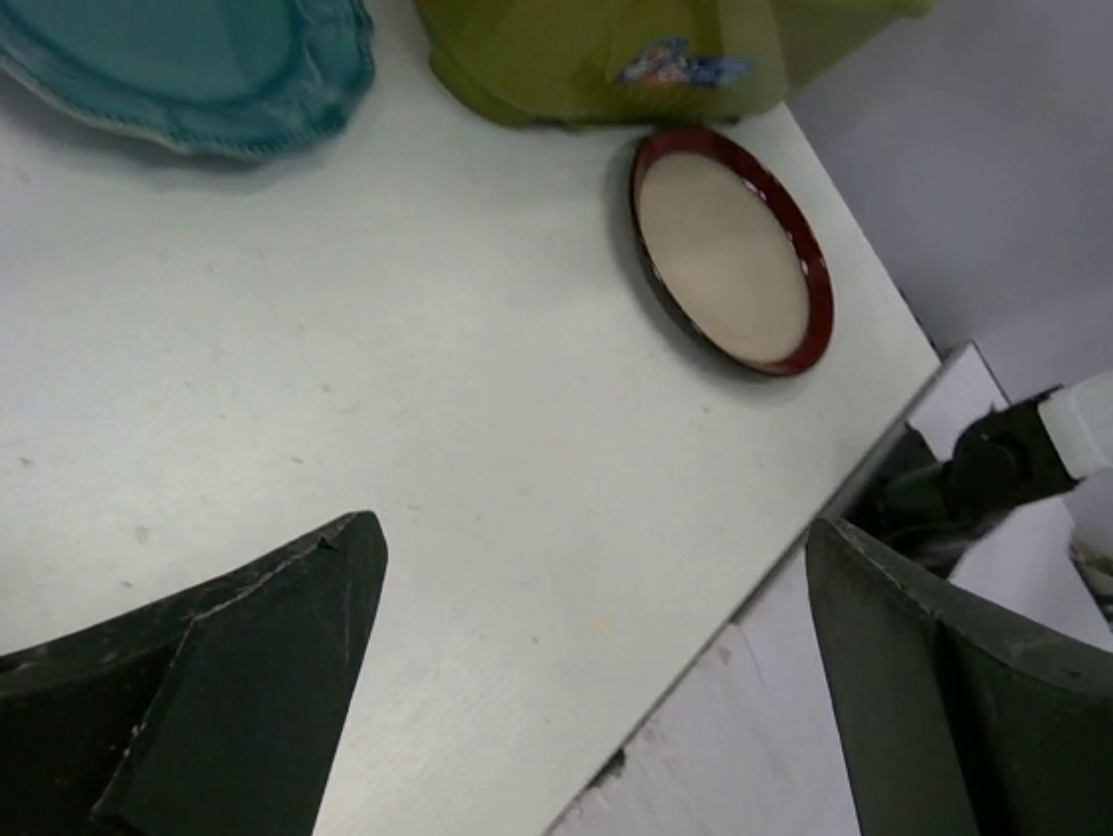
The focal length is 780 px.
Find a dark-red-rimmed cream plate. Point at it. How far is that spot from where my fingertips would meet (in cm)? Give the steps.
Where the fingertips would meet: at (590, 533), depth ≈ 14.9 cm
Dark-red-rimmed cream plate: at (727, 248), depth ≈ 58.3 cm
Forward = object depth − fingertip depth = 58.3 − 14.9 = 43.4 cm
Right of the fingertips ≈ 8.7 cm
Down from the fingertips ≈ -16.4 cm
Straight-line distance = √(forward² + right² + down²) = √(43.4² + 8.7² + (-16.4)²) = 47.2 cm
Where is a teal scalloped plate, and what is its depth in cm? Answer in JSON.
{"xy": [240, 60], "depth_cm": 37.3}
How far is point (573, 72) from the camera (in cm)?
43.1
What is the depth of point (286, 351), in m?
0.348
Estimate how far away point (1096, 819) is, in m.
0.060
